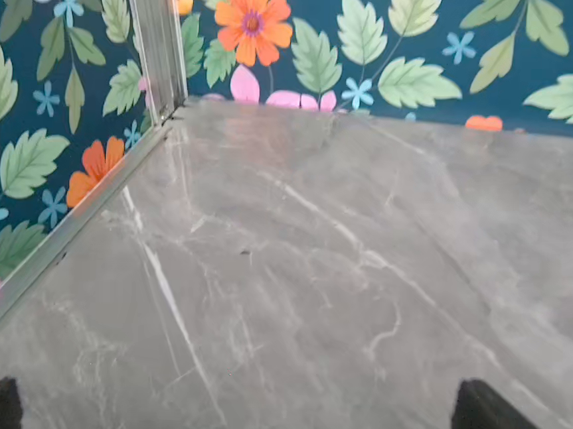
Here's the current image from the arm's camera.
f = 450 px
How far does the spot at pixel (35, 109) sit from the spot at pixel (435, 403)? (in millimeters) 335
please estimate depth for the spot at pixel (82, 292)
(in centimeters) 28.5
